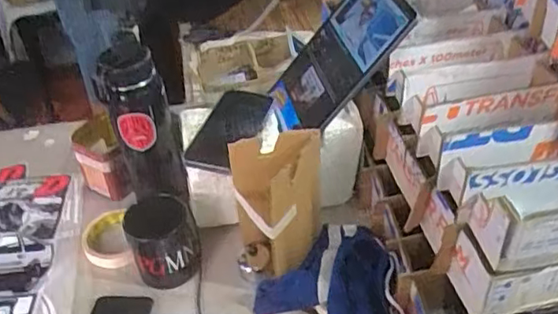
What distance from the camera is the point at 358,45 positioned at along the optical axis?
0.806m

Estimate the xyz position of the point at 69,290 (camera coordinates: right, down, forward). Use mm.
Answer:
(-290, 185, 819)

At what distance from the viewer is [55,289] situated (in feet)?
2.696

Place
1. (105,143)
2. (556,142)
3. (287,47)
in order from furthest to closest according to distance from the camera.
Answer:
(287,47), (105,143), (556,142)

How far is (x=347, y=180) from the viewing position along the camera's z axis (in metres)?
0.864

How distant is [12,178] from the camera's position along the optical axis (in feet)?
3.351

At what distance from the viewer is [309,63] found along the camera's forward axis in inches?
34.41

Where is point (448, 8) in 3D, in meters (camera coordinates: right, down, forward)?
(0.260, -0.228, 0.909)

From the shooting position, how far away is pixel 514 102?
2.222 ft

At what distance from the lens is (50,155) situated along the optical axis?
3.655ft

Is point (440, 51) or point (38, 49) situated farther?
point (38, 49)

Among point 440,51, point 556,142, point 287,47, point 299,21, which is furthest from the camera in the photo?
point 299,21

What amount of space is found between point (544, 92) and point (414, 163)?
0.167m

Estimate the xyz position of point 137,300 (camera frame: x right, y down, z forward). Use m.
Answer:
(-0.191, 0.194, 0.797)

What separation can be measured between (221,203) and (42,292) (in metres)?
0.274

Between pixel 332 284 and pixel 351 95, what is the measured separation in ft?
0.813

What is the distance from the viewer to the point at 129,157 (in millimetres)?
903

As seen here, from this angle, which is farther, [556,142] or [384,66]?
[384,66]

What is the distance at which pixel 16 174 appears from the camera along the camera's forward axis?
104.1 cm

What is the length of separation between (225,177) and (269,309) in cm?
18.2

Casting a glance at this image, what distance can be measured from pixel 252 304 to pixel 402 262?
0.206 metres

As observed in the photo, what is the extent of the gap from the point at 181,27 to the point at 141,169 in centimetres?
63.1

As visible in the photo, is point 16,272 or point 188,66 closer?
point 16,272
